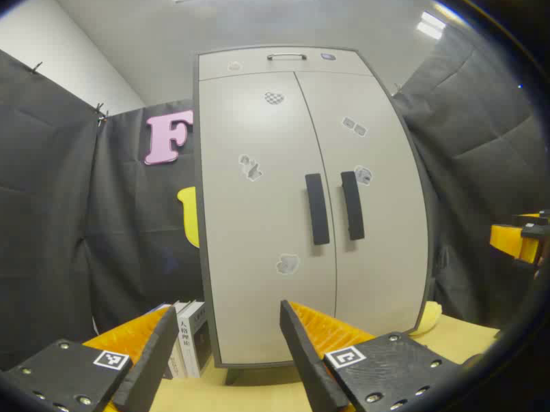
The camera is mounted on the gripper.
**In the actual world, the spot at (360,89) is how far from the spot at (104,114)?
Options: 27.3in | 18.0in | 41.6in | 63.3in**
63.3in

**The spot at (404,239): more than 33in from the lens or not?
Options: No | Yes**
No

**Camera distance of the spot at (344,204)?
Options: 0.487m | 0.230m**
0.487m

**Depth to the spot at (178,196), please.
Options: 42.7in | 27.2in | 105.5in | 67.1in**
42.7in

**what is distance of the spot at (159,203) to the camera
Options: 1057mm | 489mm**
1057mm

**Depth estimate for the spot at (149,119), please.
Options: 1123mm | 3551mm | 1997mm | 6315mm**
1123mm

